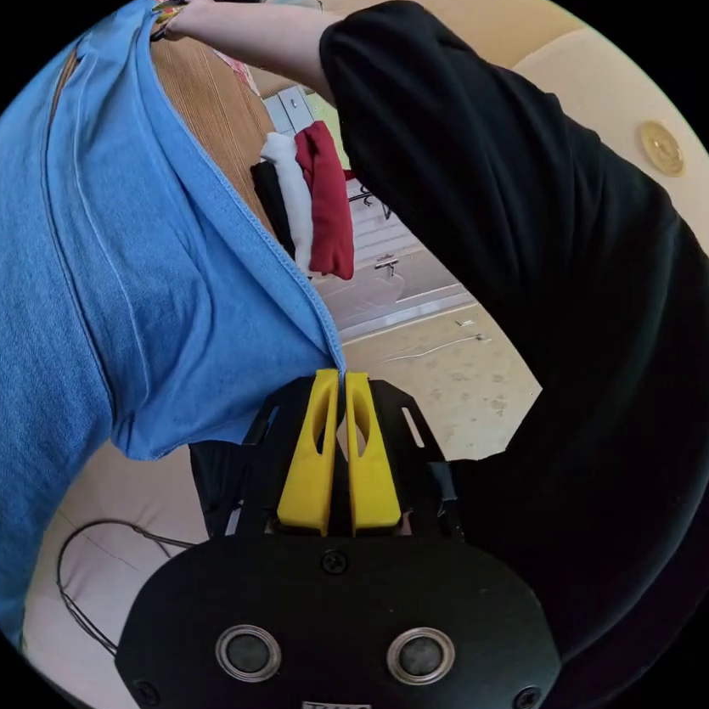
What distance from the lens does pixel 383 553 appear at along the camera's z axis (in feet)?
0.143

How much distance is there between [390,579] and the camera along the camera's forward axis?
0.124ft

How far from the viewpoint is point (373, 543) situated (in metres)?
0.046

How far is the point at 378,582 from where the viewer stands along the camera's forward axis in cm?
3.7

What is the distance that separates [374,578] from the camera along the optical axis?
1.50 inches

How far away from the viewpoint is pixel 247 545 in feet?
0.139

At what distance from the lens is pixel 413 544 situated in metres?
0.045

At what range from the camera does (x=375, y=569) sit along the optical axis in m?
0.040
